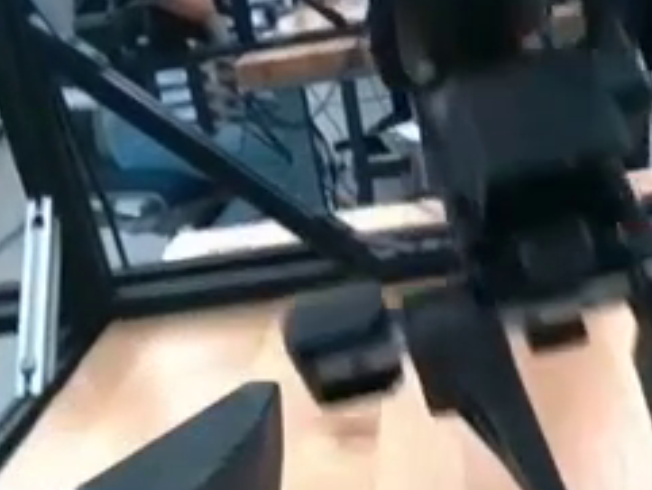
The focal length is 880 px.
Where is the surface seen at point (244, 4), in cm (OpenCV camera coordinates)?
(-18.1, -55.6, 208.1)

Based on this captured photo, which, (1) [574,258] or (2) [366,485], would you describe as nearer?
(1) [574,258]

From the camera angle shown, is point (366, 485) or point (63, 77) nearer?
point (366, 485)

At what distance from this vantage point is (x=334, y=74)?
74.43 inches

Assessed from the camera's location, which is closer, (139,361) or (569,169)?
(569,169)

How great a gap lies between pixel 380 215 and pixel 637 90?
569 millimetres

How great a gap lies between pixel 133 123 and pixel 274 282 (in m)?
0.16

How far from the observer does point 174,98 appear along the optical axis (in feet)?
6.86

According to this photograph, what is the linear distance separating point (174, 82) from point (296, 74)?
13.59 inches

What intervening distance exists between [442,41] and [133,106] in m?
0.41

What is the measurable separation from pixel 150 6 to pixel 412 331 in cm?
184.7

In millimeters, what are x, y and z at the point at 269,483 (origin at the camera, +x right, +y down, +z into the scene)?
(-6, 26, 98)

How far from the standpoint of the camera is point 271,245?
76.5 cm

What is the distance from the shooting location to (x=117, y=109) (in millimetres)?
659

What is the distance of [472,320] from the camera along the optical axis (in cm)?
28.2

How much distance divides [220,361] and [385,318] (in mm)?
342

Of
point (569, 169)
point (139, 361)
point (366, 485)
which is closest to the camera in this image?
point (569, 169)

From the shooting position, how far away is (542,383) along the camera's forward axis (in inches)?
20.05

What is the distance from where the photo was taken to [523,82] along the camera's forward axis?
0.27m

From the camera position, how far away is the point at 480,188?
27.7cm

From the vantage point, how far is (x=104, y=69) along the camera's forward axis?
2.145 feet

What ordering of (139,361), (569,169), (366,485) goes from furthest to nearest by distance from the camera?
(139,361) → (366,485) → (569,169)

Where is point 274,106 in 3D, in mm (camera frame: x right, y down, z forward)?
(-113, -320, 2083)
